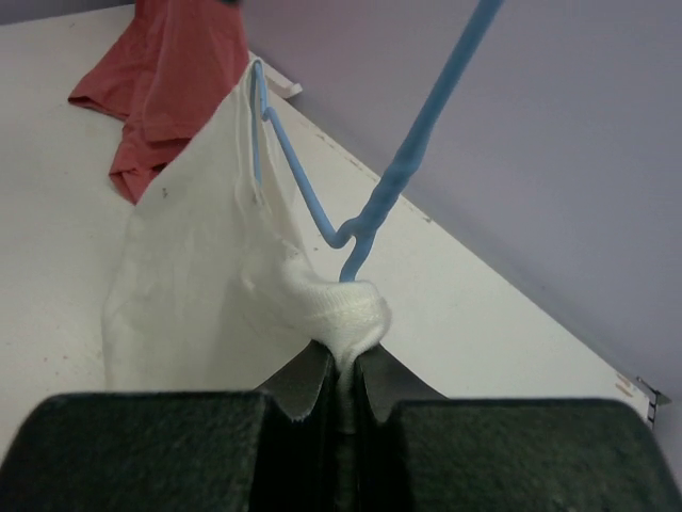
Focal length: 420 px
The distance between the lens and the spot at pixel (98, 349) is 42 centimetres.
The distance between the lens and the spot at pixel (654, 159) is 51 centimetres.
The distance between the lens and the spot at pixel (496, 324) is 62 centimetres.
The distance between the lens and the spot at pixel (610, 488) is 3 centimetres.
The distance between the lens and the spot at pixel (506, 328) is 63 centimetres.
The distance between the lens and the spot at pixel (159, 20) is 65 centimetres.
